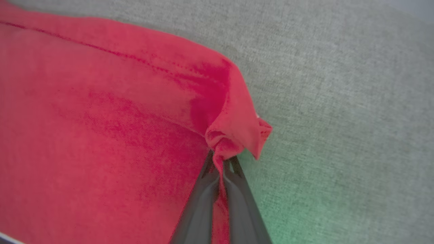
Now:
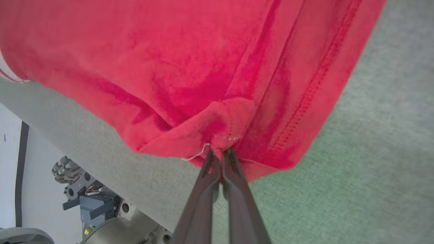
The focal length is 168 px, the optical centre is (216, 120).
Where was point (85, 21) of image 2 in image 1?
out of view
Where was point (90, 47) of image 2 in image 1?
out of view
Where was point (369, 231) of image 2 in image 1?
out of view
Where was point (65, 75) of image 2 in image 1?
out of view
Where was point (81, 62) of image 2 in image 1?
out of view
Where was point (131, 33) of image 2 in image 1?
out of view
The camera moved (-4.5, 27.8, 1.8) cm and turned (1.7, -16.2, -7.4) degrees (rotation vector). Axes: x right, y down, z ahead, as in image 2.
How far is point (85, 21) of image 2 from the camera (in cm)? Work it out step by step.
In image 1: out of view, so can't triangulate
Depth by eye ≈ 12.9 cm
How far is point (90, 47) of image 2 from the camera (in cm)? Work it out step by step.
In image 1: out of view, so can't triangulate
Depth by eye ≈ 12.8 cm
